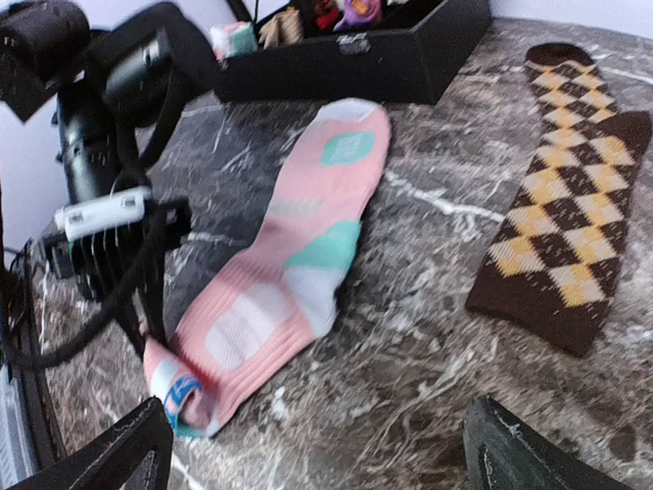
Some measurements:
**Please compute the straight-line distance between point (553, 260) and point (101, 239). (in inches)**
8.5

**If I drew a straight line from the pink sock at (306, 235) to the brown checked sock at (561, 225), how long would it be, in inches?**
6.5

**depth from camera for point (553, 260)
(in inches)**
6.3

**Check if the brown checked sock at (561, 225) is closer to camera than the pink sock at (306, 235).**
yes

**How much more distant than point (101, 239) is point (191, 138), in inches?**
13.4

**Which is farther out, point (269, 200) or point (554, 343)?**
point (269, 200)

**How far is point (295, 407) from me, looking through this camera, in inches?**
6.8

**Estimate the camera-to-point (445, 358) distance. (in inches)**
6.3

